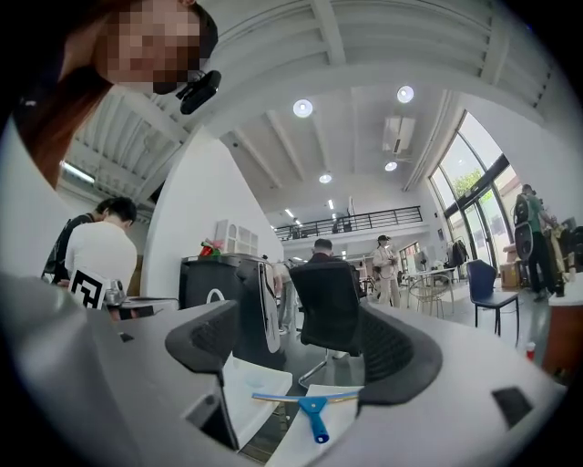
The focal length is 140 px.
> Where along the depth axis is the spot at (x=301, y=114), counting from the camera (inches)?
Somewhere near 126.1 inches.
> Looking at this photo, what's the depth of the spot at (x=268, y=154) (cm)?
582.0 centimetres from the camera.
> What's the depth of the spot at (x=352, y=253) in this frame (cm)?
About 680.4 centimetres from the camera.
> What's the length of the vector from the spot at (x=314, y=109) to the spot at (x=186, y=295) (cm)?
roughly 586.9 centimetres
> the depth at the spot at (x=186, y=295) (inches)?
It's 33.4 inches away.
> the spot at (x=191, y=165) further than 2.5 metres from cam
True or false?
false
